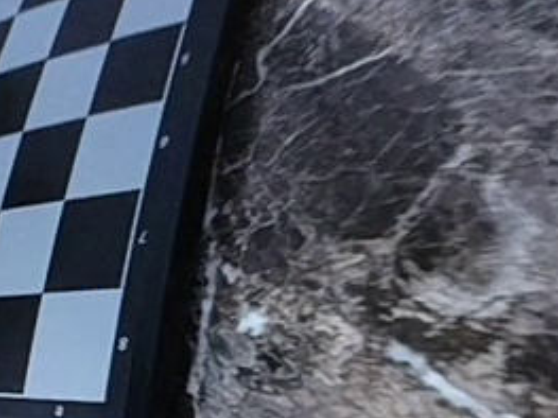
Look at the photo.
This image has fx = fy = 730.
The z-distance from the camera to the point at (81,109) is 0.248 m.
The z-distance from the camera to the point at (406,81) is 0.214 m.
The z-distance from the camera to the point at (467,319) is 0.174 m.
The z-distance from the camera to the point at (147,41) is 0.249 m.
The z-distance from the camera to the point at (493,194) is 0.186 m.
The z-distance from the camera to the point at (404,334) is 0.179 m.
